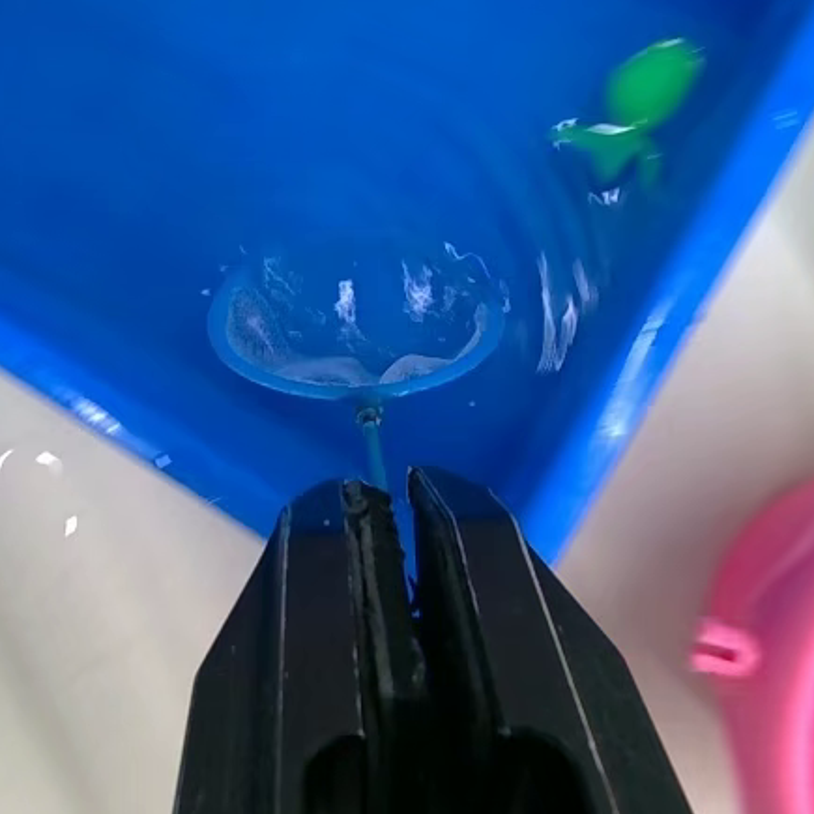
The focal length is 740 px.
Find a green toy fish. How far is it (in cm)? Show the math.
Pixel: (654, 81)
Edge pixels: (592, 169), (703, 58)
Apparent size = √((703 - 592)² + (169 - 58)²) = 157 px
Actual size ≈ 3.7 cm
Distance from the camera = focal length × actual size / apparent size = 740 × 3.7 / 157 = 17.4 cm
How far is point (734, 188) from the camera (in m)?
0.128
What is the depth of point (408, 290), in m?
0.186
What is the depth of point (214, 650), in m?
0.065
